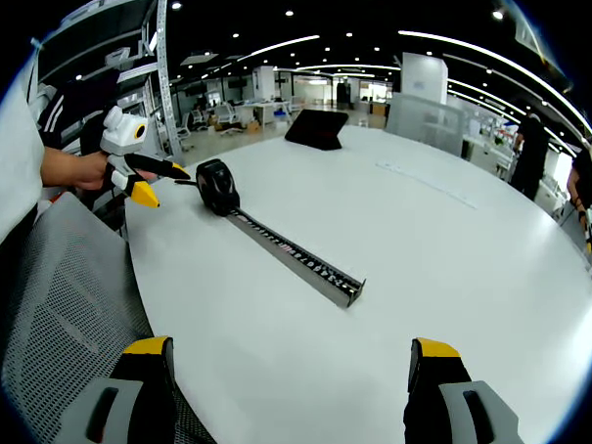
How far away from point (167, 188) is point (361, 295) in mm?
494

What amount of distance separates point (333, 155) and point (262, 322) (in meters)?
0.487

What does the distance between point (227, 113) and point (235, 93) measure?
1.301 meters

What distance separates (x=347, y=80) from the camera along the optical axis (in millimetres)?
5065

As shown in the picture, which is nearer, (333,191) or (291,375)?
(291,375)

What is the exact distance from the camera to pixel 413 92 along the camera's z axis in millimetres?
4101

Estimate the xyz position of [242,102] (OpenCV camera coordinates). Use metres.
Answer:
(-1.404, -3.223, 4.737)

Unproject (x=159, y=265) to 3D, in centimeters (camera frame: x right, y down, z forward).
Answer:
(-19.0, 5.7, 23.8)

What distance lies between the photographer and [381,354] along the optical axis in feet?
0.470

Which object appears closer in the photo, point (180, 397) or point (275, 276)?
point (180, 397)

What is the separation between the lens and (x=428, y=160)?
22.17 inches

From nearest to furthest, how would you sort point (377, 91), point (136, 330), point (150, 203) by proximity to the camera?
point (136, 330), point (150, 203), point (377, 91)

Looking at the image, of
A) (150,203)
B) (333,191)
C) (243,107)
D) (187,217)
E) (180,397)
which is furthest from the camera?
(243,107)

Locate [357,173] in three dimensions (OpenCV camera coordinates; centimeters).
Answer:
(13.8, -11.0, 44.4)

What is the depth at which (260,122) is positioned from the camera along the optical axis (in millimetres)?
4390

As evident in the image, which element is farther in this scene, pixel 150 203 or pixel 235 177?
pixel 235 177

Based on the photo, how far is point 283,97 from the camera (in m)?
5.124

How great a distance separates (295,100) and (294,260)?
5.910m

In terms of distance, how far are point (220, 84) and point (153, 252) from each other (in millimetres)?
6322

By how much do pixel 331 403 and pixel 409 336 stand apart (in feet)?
0.314

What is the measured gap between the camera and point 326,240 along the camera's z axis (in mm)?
270

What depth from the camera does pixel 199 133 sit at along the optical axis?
446.7cm

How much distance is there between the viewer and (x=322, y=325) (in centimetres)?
17.3
